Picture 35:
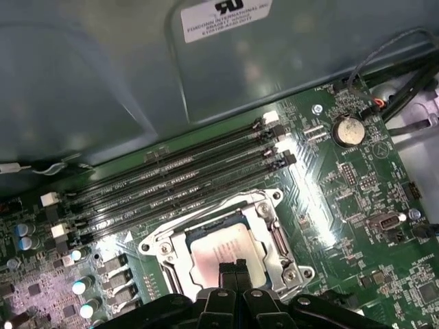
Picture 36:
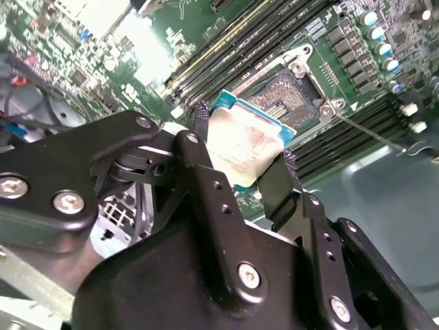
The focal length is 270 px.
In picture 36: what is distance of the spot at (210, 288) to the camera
About 62 millimetres from the camera.

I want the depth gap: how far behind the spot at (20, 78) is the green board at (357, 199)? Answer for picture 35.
111 millimetres.

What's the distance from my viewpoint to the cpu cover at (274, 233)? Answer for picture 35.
179 millimetres, roughly.

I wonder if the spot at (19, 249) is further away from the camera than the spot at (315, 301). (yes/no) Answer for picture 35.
yes

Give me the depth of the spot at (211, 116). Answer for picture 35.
The depth is 181 millimetres.

